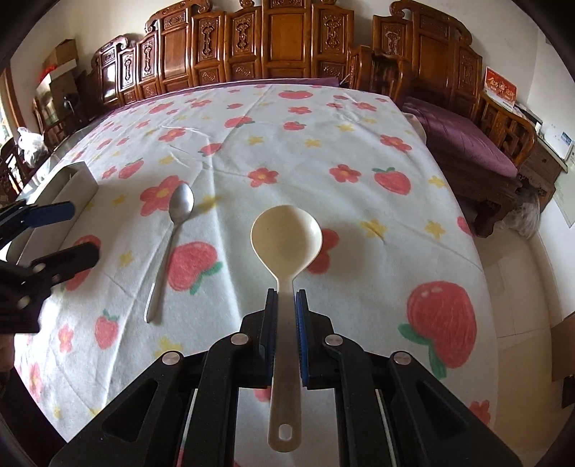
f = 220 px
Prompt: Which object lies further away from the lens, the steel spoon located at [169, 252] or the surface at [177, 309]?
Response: steel spoon located at [169, 252]

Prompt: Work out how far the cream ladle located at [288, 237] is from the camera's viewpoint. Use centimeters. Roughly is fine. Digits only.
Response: 16

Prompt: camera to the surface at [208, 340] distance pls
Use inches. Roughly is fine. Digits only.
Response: 5

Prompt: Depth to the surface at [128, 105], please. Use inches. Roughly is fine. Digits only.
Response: 41

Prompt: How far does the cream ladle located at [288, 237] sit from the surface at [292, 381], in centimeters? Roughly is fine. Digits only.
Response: 10

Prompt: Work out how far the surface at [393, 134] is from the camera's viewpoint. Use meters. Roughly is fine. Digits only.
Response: 0.31

